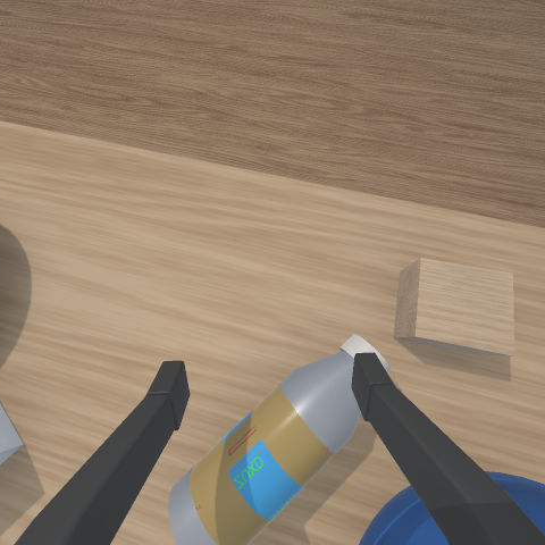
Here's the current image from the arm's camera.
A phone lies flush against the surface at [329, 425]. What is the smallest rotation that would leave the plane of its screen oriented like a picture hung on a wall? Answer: ~75 deg
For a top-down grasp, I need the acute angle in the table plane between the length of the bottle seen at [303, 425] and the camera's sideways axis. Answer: ~42 deg
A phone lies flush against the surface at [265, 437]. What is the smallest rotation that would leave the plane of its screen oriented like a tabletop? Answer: ~28 deg
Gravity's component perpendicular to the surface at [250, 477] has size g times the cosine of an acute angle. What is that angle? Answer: ~8 deg
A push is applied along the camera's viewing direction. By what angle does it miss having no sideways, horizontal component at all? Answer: ~16 deg
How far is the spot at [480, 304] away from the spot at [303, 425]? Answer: ~13 centimetres
